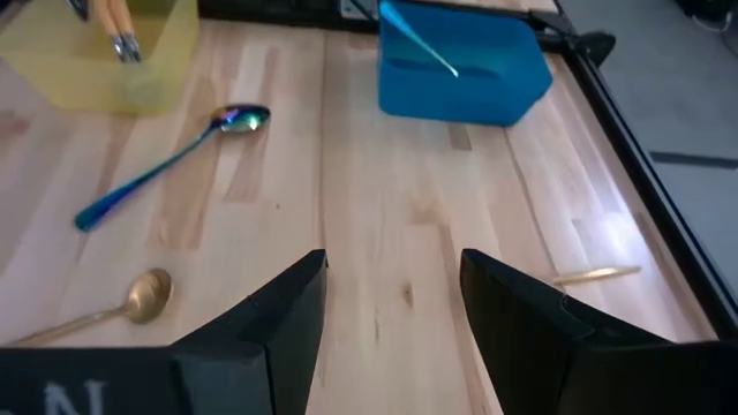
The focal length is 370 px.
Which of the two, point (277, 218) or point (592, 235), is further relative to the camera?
point (592, 235)

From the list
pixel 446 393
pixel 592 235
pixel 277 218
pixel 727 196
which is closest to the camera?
pixel 446 393

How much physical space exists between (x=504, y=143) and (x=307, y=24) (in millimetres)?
299

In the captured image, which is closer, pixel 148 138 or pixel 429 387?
pixel 429 387

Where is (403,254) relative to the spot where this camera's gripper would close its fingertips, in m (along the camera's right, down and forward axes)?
(0.021, 0.026, 0.221)

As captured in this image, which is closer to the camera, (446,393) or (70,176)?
(446,393)

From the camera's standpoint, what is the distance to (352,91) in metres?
0.441

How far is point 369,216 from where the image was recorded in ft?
1.138

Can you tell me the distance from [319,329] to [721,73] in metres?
3.150

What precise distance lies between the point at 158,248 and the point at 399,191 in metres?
0.217

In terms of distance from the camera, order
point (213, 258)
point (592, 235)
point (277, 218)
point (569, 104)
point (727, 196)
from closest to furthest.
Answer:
point (213, 258) < point (277, 218) < point (592, 235) < point (569, 104) < point (727, 196)

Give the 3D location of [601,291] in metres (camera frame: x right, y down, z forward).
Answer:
(0.212, 0.079, 0.335)

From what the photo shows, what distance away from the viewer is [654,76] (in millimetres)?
2128

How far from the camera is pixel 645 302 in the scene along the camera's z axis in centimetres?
33.4

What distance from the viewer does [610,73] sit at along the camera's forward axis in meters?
2.084

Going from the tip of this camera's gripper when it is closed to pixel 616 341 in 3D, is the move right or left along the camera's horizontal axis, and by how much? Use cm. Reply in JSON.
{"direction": "right", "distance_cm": 2.9}

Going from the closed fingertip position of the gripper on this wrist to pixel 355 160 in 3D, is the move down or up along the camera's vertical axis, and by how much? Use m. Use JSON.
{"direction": "up", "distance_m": 0.062}

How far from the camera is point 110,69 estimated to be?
327 millimetres

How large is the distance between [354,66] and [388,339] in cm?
33.2

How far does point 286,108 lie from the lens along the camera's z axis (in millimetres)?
410

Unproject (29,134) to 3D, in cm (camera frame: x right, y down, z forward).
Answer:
(-31.5, -6.4, 34.5)

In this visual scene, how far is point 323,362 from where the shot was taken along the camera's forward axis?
0.271 meters

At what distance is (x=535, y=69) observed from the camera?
1.377 ft

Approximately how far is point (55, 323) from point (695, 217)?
6.765ft

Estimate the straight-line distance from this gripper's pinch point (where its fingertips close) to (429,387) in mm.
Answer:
202

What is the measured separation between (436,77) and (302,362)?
350mm

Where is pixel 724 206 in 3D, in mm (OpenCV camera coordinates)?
(1559, 15, 1611)
